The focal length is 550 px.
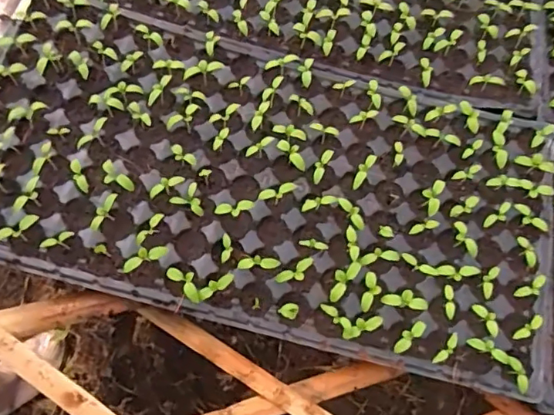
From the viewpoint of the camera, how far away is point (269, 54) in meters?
0.634

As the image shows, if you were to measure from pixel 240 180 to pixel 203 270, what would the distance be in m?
0.104

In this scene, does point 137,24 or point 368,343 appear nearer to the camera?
point 368,343

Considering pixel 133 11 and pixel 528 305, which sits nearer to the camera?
pixel 528 305

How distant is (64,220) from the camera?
20.83 inches

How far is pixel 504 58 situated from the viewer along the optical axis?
0.686m

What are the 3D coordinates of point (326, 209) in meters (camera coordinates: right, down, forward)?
(0.052, 0.002, 0.573)

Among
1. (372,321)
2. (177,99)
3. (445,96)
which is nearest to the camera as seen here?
(372,321)

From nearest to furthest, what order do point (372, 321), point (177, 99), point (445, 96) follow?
point (372, 321) < point (177, 99) < point (445, 96)

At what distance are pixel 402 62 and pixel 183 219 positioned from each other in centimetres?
33.1

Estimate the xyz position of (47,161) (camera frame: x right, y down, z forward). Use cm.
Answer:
(-22.4, -4.5, 52.8)

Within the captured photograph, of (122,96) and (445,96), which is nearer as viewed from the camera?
(122,96)

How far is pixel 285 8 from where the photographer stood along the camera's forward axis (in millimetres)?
665

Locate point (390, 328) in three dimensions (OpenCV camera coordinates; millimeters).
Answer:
(112, 119, 544)

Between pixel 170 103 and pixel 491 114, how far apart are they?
37.8 centimetres

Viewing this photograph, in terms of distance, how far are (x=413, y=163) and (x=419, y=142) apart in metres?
0.028

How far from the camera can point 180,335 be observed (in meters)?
0.548

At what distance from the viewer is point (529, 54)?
678 mm

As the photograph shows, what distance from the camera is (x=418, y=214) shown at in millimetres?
592

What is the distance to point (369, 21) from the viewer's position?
0.651m

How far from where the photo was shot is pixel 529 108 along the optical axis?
660 millimetres

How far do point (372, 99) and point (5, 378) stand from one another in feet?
3.287

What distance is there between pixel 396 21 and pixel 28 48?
0.424 meters
